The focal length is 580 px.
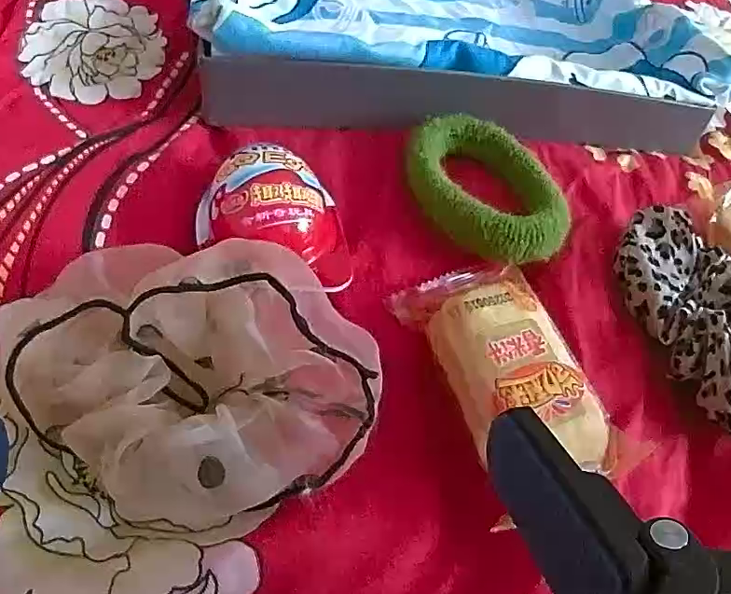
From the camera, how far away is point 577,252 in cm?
24.2

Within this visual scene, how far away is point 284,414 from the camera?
0.162 metres

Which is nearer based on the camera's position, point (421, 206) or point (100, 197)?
point (100, 197)

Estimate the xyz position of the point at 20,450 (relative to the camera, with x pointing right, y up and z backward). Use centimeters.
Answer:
(-10.5, -5.1, -15.3)

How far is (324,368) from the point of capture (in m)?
0.164

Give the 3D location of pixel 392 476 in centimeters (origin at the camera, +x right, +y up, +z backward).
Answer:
(1.0, -5.7, -17.8)

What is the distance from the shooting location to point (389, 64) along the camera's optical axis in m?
0.246

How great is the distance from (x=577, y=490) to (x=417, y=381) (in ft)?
0.376

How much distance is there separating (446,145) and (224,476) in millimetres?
182

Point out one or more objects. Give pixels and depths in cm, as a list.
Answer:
- sheer cream scrunchie (186, 397): 16.9 cm

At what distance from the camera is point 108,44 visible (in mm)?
277

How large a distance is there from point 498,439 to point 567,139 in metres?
0.232

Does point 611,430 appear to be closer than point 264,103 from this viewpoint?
Yes

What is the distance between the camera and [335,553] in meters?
0.158

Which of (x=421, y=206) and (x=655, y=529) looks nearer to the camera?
(x=655, y=529)

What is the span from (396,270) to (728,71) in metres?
0.249

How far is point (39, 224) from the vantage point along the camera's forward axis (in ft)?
0.644

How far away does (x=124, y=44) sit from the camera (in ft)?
0.913
